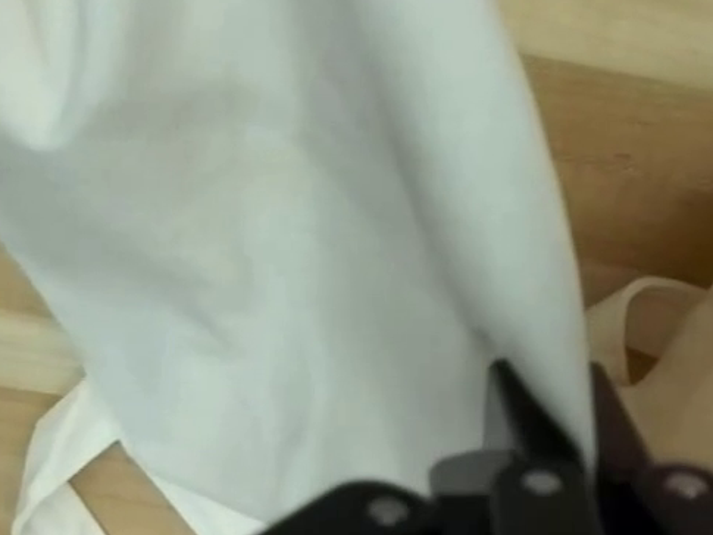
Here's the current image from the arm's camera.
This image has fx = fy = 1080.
Please determine how far apart point (472,410) and point (568,65) are. I need it in cm. No need to be exact.
12
How far from the camera would you say point (691,175) is in cm? No need to be exact.
29
From point (484,354), how far is point (678,279) in cm? No need to be exact.
13
At what distance from the camera does point (675,63) appear in cm? No need to be exact.
27
Looking at this photo, what's the depth of point (472,410) in cm? No need to be exact.
19
How far is point (600,53) away from point (675,63) in cm? No need to be exact.
2
